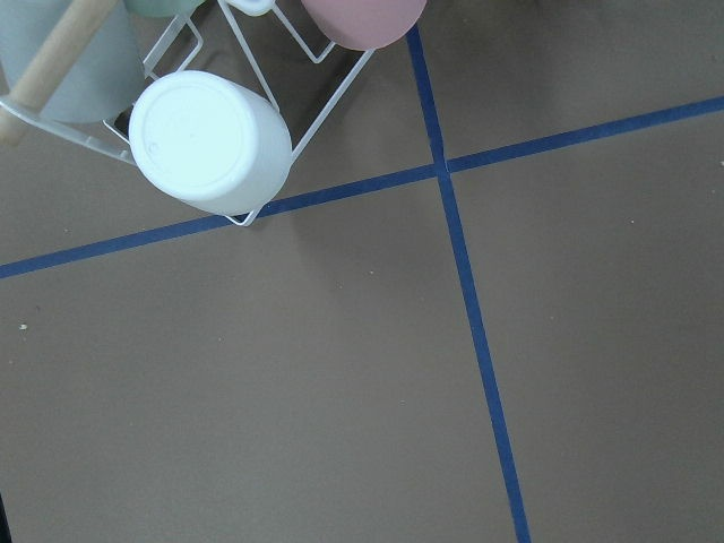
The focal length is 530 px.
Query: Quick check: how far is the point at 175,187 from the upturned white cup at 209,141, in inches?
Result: About 1.0 inches apart.
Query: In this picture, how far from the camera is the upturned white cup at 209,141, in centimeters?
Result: Approximately 22.9 centimeters.
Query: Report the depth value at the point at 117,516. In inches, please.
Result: Approximately 16.0 inches.
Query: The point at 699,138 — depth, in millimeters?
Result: It's 373 millimeters away.
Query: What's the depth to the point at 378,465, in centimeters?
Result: 39.4 centimeters, roughly.
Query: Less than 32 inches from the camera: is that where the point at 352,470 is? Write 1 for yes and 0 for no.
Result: 1
